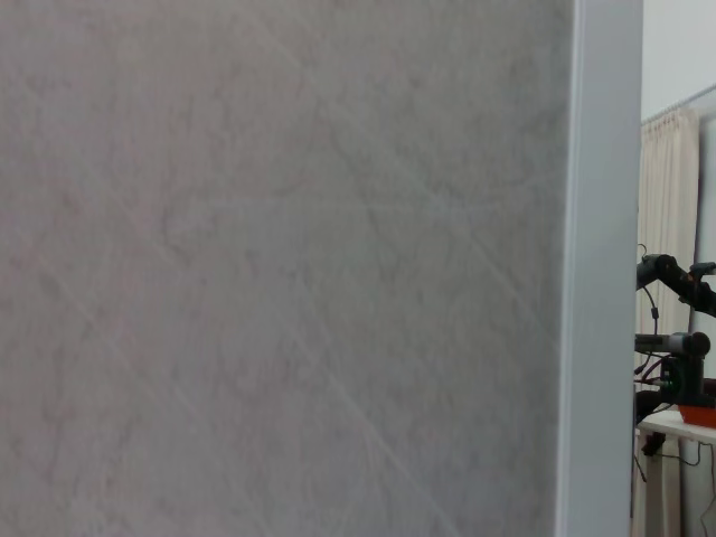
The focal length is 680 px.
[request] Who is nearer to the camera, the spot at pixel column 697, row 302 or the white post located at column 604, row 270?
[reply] the white post located at column 604, row 270
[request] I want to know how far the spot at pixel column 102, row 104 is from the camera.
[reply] 48 cm
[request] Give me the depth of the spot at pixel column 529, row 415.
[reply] 52 cm
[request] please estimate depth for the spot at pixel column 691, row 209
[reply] 241 cm
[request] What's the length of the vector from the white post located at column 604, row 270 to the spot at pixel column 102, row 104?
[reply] 40 cm
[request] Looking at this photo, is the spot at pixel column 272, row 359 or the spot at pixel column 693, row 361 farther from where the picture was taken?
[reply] the spot at pixel column 693, row 361
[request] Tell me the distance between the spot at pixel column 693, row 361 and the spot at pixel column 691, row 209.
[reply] 105 cm
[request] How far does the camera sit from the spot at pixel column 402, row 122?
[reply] 51 cm
